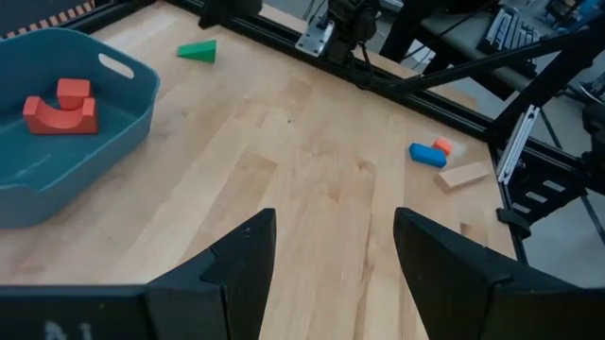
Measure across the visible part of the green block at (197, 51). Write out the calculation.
Actual span ≈ 6.2 cm
Edge pixels: (178, 51), (216, 51)
Span in the image = 216 − 178 = 38 px
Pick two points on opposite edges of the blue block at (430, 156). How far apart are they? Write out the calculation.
Actual span ≈ 6.4 cm
Edge pixels: (409, 150), (445, 160)
Span in the image = √((445 − 409)² + (160 − 150)²) = 37 px
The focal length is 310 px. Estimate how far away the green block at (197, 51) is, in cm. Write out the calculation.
Distance = focal length × actual span / span in the image = 310 × 6.2 / 38 = 50.6 cm
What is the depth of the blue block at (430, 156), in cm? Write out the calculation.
Distance = focal length × actual span / span in the image = 310 × 6.4 / 37 = 53.6 cm
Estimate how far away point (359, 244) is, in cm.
37.4
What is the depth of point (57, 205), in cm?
27.8
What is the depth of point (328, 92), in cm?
56.8
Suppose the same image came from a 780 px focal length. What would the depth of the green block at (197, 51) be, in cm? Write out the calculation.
Distance = focal length × actual span / span in the image = 780 × 6.2 / 38 = 127.3 cm
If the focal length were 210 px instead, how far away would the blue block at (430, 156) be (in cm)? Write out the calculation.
Distance = focal length × actual span / span in the image = 210 × 6.4 / 37 = 36.3 cm
